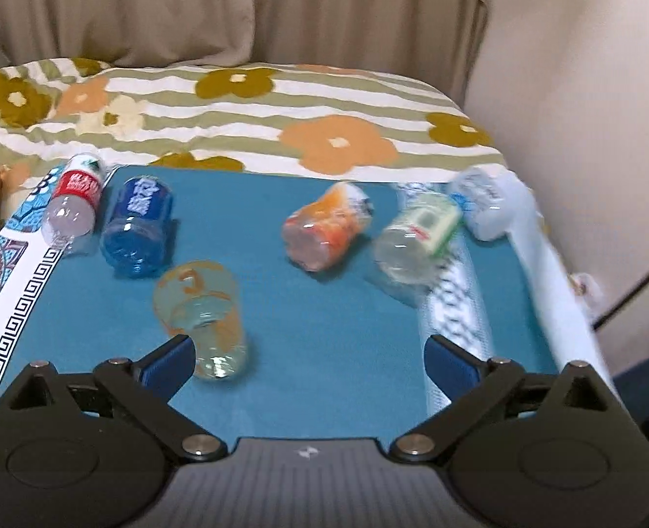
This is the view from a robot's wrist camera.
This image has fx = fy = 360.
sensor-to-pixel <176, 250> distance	14.1 inches
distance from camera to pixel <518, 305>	13.9 inches
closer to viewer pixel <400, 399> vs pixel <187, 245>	Pixel <400, 399>
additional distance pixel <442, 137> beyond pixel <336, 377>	25.5 inches
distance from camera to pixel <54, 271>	12.5 inches
